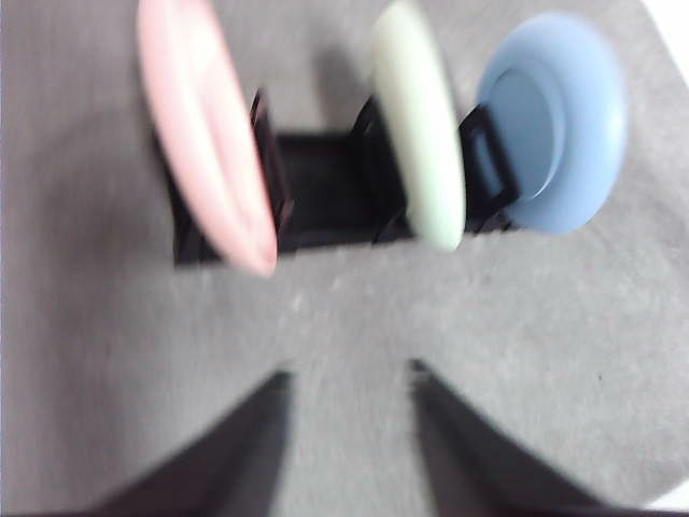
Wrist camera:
**Question:** If you stretched a string from the pink plate seen at <204, 141> straight to the blue plate seen at <560, 119>, how long would it be, in centimeters?
**Answer:** My estimate is 29.2 cm.

**Question:** Work out how far the blue plate seen at <560, 119> is from the camera's viewpoint. Report lengths in centimeters.
**Answer:** Close to 39.8 cm.

**Question:** Which has the larger depth value, the green plate seen at <422, 119> or the rack seen at <324, 199>?
**Answer:** The rack sits farther back.

